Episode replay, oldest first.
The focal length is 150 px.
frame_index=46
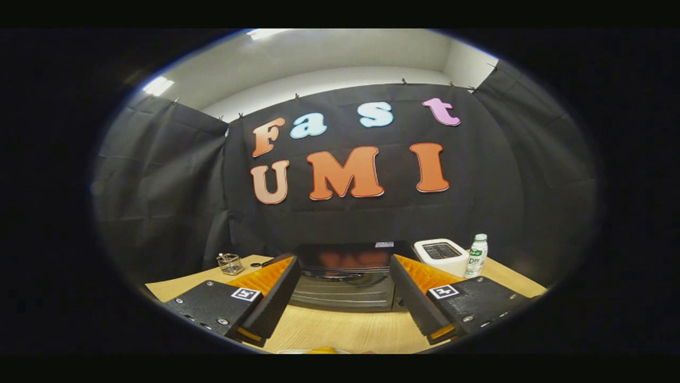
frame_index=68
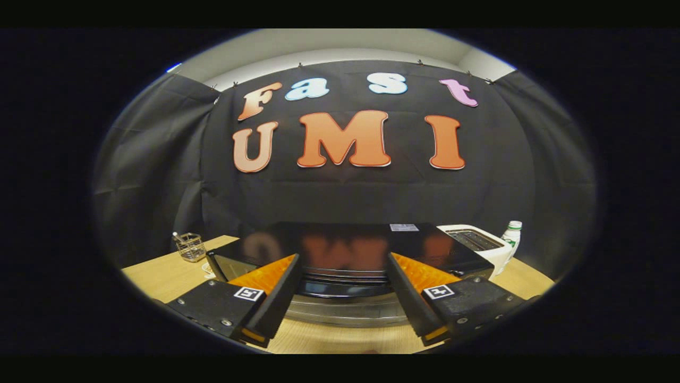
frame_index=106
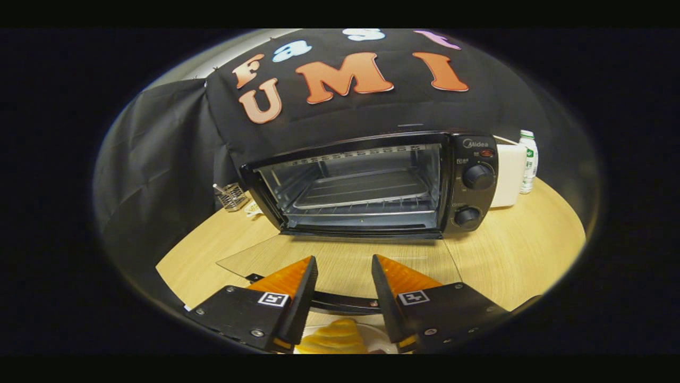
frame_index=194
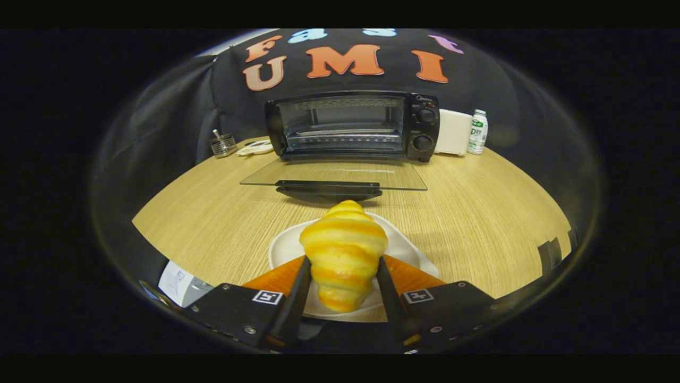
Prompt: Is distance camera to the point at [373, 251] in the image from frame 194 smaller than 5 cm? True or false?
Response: false

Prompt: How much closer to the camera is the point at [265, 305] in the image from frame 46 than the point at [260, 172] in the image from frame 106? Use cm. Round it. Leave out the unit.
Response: 19

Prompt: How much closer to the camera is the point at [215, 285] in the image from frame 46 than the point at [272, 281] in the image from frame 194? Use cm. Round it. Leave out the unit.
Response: 3

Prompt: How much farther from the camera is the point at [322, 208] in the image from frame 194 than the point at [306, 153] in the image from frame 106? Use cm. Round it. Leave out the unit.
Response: 5

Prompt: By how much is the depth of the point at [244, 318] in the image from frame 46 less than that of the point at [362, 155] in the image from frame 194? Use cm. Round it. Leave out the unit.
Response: 30

